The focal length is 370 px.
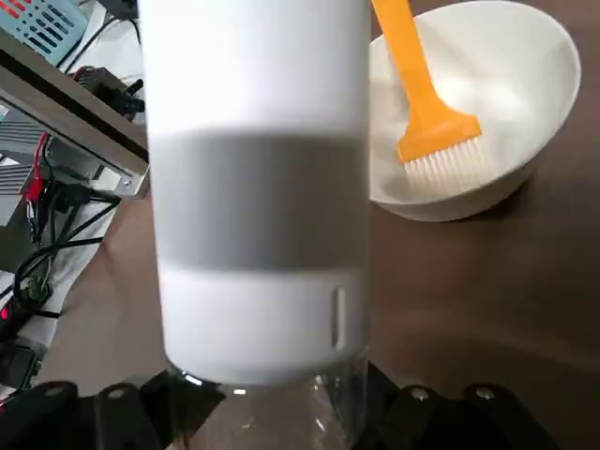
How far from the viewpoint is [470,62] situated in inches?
7.84

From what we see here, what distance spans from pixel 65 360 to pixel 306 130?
33.8 centimetres

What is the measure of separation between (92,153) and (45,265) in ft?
0.482

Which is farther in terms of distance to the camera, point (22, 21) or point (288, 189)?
point (22, 21)

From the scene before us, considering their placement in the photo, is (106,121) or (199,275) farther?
(106,121)

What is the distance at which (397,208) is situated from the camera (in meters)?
0.175

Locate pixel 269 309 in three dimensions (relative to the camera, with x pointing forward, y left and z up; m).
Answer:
(0.084, 0.007, -0.018)

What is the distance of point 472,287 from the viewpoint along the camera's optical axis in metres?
0.176

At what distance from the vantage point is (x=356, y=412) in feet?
0.310

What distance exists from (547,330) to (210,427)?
0.465 ft

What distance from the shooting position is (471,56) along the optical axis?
19.7 centimetres

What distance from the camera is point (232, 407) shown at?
0.094 m

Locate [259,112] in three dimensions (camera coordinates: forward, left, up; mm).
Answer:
(76, 9, 25)

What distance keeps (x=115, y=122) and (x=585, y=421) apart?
1.219ft

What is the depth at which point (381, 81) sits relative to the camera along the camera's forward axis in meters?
0.215

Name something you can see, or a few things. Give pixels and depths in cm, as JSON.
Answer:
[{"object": "oil pot", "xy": [258, 225], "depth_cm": 8.0}, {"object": "oil brush", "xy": [427, 95], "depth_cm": 19.1}]

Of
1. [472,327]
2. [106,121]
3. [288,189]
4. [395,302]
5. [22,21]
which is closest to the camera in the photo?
[288,189]

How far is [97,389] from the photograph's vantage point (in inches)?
10.87
